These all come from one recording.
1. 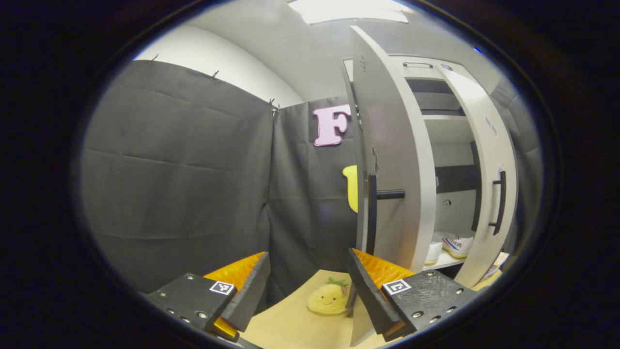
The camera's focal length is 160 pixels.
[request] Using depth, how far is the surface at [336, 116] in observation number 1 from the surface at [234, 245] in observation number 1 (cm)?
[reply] about 119.2 centimetres
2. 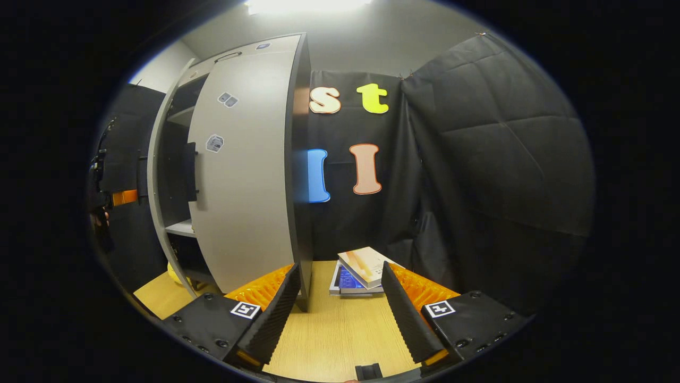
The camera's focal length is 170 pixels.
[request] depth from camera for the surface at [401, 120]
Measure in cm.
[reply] about 98.9 centimetres
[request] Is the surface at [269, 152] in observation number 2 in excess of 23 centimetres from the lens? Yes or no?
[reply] yes
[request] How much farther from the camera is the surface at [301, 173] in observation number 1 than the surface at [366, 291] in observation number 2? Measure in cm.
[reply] 50.7 centimetres
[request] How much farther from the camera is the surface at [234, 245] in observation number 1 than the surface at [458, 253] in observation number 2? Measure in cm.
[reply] 14.3 centimetres
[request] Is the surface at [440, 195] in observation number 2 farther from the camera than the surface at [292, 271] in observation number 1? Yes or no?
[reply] no
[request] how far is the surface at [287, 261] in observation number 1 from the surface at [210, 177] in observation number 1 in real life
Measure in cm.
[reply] about 85.4 centimetres
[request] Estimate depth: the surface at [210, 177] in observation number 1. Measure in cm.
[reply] about 75.8 centimetres
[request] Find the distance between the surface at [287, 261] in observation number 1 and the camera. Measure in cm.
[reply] about 99.9 centimetres
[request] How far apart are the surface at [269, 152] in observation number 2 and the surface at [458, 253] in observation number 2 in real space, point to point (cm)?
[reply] about 90.0 centimetres
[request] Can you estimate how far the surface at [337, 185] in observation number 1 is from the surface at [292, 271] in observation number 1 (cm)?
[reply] about 82.2 centimetres
